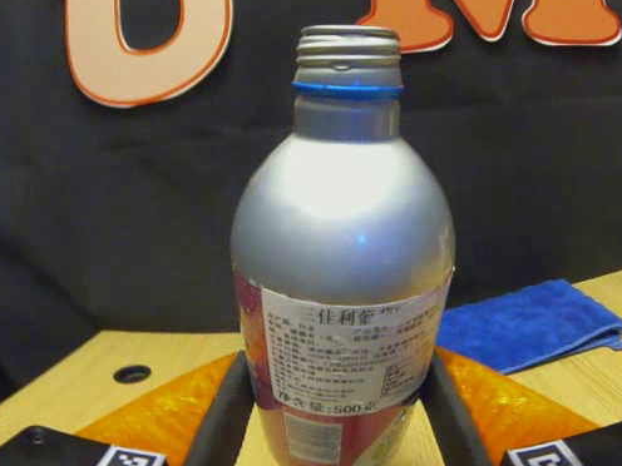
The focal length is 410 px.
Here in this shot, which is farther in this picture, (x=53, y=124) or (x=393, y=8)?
(x=53, y=124)

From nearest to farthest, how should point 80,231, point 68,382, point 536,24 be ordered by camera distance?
point 536,24
point 68,382
point 80,231

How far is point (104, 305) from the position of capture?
1.763 feet

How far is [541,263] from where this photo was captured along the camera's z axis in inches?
18.65

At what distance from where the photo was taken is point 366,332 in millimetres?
96

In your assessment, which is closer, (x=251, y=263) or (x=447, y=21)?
(x=251, y=263)

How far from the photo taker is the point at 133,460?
0.075 metres

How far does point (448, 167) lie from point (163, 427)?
0.409 meters

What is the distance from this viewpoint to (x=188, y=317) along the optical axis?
1.750ft

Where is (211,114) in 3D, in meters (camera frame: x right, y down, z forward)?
(-0.114, -0.149, 0.424)

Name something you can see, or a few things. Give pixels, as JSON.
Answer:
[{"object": "silver water bottle", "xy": [340, 224]}]

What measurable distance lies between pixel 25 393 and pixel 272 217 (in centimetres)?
52.9

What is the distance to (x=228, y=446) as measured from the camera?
0.107 meters

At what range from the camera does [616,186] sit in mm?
420

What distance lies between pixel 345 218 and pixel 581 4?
50.4 centimetres

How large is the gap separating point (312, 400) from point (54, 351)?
67.6cm

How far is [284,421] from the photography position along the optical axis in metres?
0.125

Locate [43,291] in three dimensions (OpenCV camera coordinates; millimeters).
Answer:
(-427, 121, 536)
